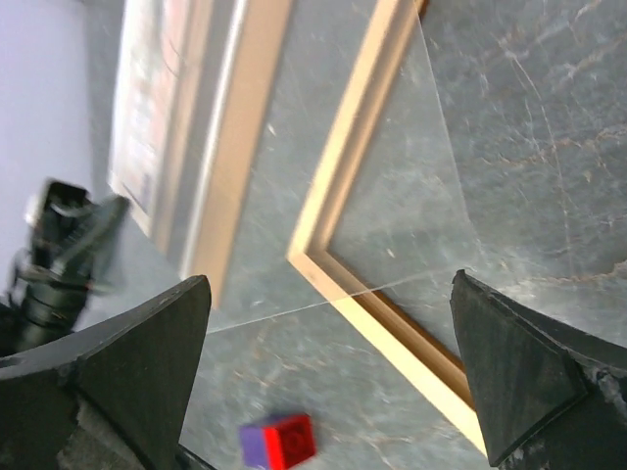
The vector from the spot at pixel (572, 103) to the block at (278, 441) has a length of 286 millimeters.
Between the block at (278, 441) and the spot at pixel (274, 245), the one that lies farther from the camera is the spot at pixel (274, 245).
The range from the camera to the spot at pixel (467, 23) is 225 millimeters.
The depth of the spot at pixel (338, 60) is 297 millimeters.
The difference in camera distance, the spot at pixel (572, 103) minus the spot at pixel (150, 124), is -343 millimeters.
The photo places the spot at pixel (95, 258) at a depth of 361 millimeters.
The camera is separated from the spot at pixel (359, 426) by 294 millimeters.
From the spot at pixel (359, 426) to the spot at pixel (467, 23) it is 264 millimeters.
